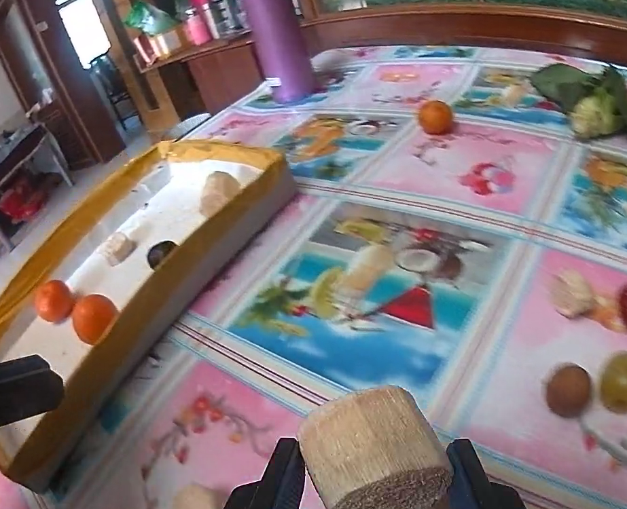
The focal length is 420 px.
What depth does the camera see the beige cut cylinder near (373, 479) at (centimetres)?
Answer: It's 8.8 centimetres away.
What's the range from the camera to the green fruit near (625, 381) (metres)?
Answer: The depth is 0.126 metres.
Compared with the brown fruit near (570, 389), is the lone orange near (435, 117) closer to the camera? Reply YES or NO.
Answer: NO
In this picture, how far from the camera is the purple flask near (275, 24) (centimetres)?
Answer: Somewhere near 47.0 centimetres.
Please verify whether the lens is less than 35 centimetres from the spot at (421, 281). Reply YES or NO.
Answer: YES
